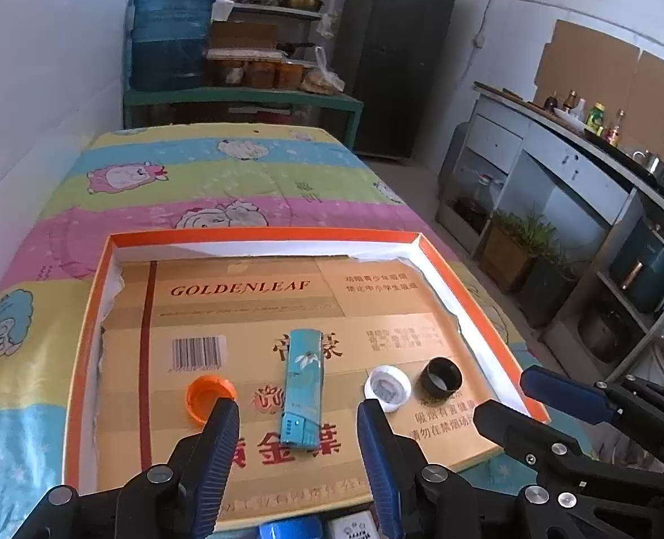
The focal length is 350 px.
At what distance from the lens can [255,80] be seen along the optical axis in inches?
41.69

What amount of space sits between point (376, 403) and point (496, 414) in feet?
0.219

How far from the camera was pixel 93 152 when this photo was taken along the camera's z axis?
18.88 inches

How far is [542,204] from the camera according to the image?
56.35 inches

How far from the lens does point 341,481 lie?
0.170m

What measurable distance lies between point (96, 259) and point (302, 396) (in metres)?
0.228

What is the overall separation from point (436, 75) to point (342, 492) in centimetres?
269.1

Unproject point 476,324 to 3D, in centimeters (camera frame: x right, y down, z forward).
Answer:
(12.6, 4.4, 28.0)

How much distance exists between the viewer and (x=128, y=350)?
0.193 m

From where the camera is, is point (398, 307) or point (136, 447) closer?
point (136, 447)

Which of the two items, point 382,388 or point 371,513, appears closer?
point 371,513

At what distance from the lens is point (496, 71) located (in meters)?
1.796

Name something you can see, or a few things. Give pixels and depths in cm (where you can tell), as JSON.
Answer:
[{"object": "blue water jug", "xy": [171, 38]}, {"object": "blue cap", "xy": [290, 531], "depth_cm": 12.3}, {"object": "striped cartoon cloth", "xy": [216, 179], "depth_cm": 43.5}, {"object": "teal box", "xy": [303, 394], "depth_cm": 19.5}, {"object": "white cap", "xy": [387, 386], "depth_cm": 22.1}, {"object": "shallow cardboard tray", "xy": [262, 235], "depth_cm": 30.1}]

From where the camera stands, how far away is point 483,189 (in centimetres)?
154.0

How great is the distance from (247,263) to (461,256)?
1414mm

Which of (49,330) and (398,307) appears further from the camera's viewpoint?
(398,307)

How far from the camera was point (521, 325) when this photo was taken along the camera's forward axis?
124.1 cm

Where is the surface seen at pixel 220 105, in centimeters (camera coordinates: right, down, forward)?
(-57.7, -91.7, 168.8)
